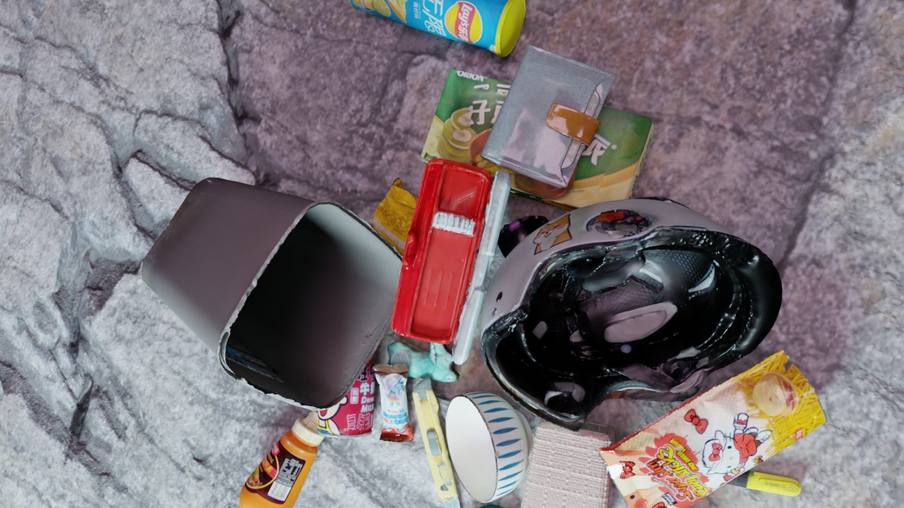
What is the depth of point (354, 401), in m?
0.74
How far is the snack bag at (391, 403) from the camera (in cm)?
77.1
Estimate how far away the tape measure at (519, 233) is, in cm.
73.4
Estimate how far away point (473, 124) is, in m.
0.70
